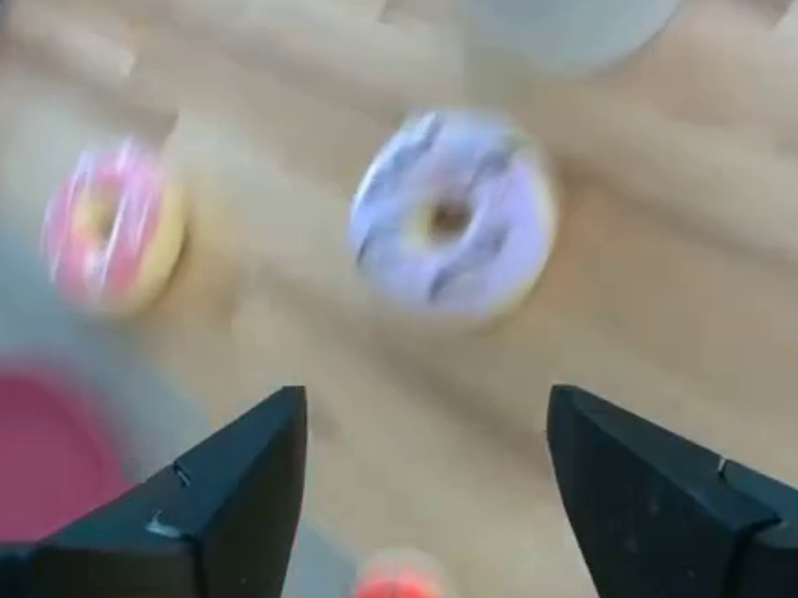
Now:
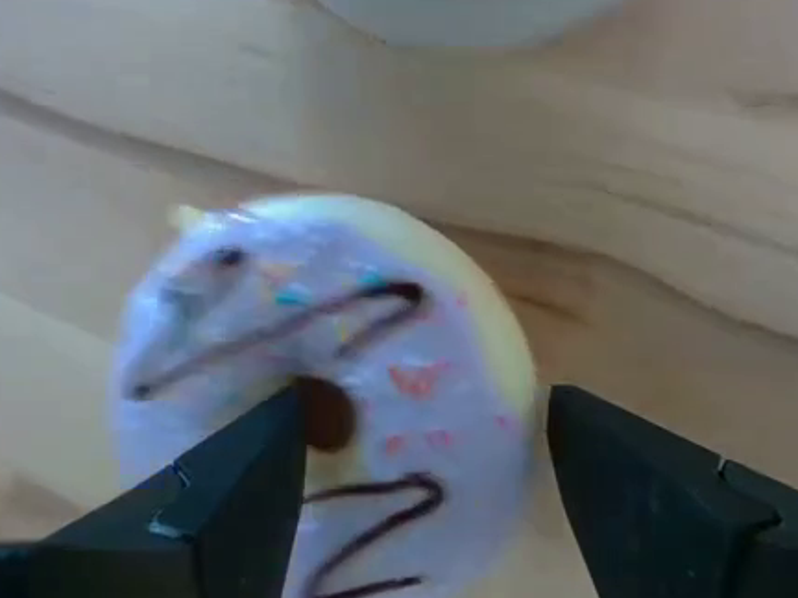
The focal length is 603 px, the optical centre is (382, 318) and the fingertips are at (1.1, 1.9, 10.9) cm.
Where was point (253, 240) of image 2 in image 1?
[445, 117]
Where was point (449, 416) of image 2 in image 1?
[510, 214]
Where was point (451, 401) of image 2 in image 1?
[512, 208]
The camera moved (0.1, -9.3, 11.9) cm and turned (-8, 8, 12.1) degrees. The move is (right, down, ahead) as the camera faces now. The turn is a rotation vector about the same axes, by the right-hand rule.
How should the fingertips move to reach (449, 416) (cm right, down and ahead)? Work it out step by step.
In image 1: (510, 214)
Lens distortion: small
Corrected for the turn = (510, 214) rotated by (8, -8, -12.1) degrees = (394, 111)
Parallax in y = 111 - 416 = -305 px
Pixels from centre = 111 - 318 = -207 px
Depth = (focal length * move down - pixels from centre * move ahead) / parallax = (603 * (-9.3) - (-207) * 11.9) / (-305) = (-5607.9 - (-2463.3)) / (-305) = -3144.6 / (-305) = 10.3 cm
Right of the camera = (x - centre x) * depth / focal length = (449 - 382) * 10.3 / 603 = 1.1 cm
Down from the camera = (y - centre y) * depth / focal length = (416 - 318) * 10.3 / 603 = 1.7 cm
From the fingertips = (right, down, depth) - fingertips = (1.1, 1.7, 10.3) - (1.1, 1.9, 10.9) = (0.0, -0.2, -0.6) cm
Would closing now pinch that exact spot? yes
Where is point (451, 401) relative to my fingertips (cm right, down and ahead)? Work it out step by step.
In image 1: (512, 208)
Lens distortion: small
Corrected for the turn = (512, 208) rotated by (8, -8, -12.1) degrees = (394, 105)
Parallax in y = 105 - 401 = -296 px
Pixels from centre = 105 - 318 = -213 px
Depth = (focal length * move down - pixels from centre * move ahead) / parallax = (603 * (-9.3) - (-213) * 11.9) / (-296) = (-5607.9 - (-2534.7)) / (-296) = -3073.2 / (-296) = 10.4 cm
Right of the camera = (x - centre x) * depth / focal length = (451 - 382) * 10.4 / 603 = 1.2 cm
Down from the camera = (y - centre y) * depth / focal length = (401 - 318) * 10.4 / 603 = 1.4 cm
From the fingertips = (right, down, depth) - fingertips = (1.2, 1.4, 10.4) - (1.1, 1.9, 10.9) = (0.1, -0.5, -0.5) cm
Would closing now pinch that exact spot? yes
